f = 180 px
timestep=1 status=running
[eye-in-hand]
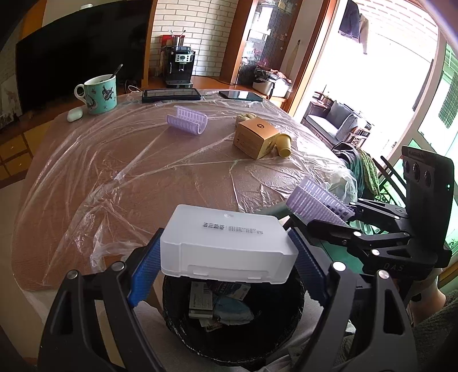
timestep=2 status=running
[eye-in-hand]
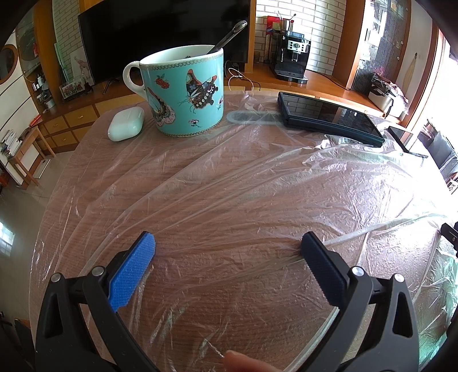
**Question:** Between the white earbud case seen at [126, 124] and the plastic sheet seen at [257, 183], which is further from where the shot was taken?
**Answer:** white earbud case

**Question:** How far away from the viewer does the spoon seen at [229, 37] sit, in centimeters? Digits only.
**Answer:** 11.0

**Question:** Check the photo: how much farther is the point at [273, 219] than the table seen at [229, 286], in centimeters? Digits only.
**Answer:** 2.6

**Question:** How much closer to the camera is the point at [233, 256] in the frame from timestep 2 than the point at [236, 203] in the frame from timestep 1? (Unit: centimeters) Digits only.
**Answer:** 12.5

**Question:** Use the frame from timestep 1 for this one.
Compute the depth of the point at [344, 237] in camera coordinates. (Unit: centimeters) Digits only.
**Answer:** 12.4

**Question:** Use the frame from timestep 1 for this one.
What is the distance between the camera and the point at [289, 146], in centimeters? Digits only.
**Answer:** 31.7

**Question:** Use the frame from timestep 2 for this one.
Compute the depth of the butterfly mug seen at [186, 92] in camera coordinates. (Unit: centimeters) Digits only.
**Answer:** 13.3

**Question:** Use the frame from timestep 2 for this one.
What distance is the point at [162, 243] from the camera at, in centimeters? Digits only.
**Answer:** 11.0

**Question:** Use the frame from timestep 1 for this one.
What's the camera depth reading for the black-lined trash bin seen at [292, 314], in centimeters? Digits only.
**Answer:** 22.7

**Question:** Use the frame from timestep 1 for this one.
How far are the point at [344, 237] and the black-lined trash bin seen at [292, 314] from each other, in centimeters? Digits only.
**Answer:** 20.3

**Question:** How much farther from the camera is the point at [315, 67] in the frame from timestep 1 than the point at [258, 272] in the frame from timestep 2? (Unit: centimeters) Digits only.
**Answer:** 124.9

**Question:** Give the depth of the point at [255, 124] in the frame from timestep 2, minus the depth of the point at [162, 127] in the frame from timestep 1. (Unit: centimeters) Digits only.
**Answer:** -12.9

